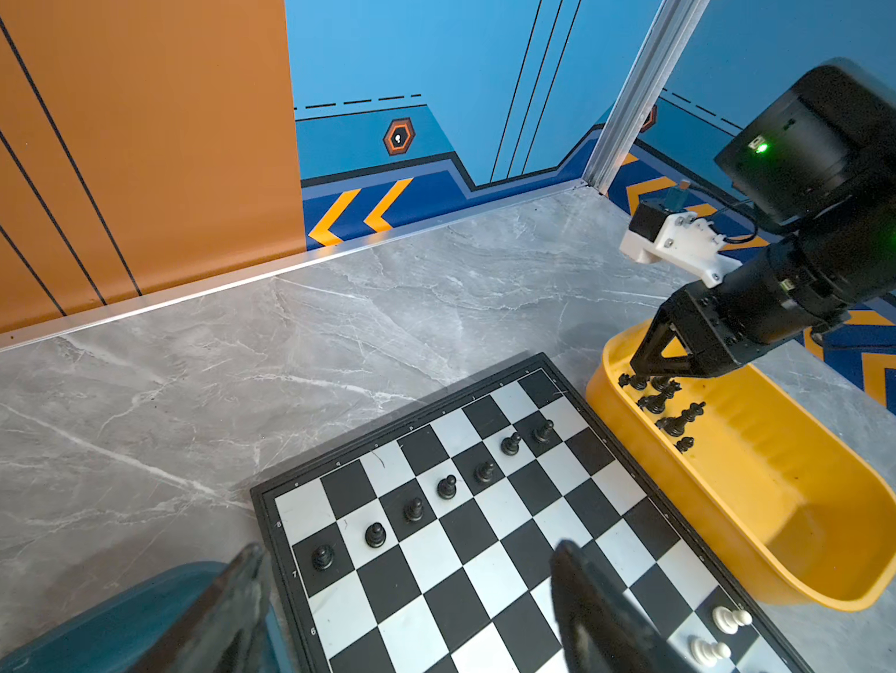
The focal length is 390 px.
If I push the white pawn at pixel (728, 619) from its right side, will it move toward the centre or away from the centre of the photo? Toward the centre.
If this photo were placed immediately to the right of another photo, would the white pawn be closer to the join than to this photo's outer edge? No.
